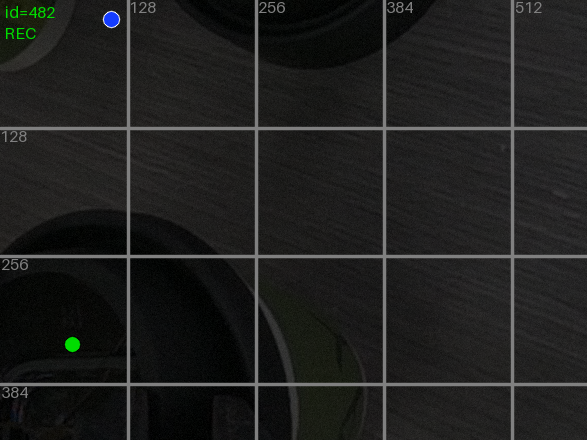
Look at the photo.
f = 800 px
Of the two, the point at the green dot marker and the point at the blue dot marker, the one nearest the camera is the point at the green dot marker.
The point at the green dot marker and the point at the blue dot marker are 0.189m apart.
